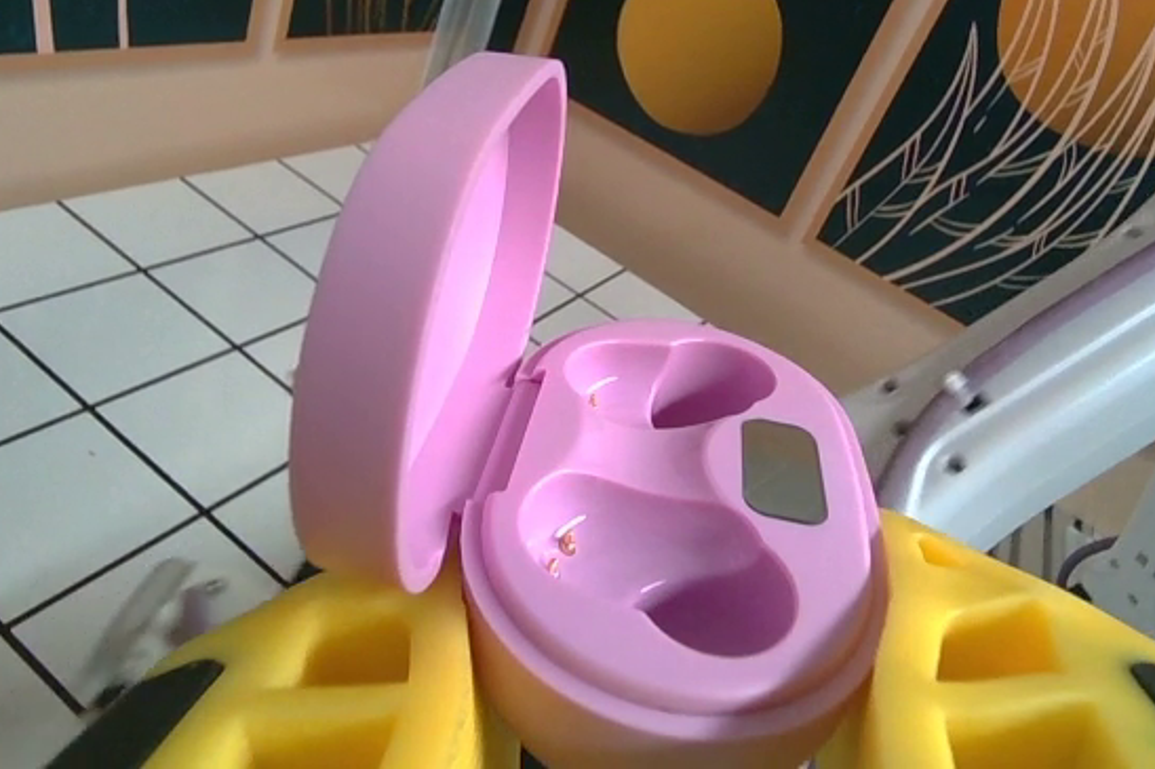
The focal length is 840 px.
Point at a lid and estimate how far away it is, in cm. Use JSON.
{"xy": [435, 262], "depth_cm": 6.3}
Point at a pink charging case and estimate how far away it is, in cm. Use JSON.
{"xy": [650, 485], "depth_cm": 8.0}
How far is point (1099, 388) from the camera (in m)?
0.241
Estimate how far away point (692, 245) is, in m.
0.898
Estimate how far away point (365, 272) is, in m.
0.063
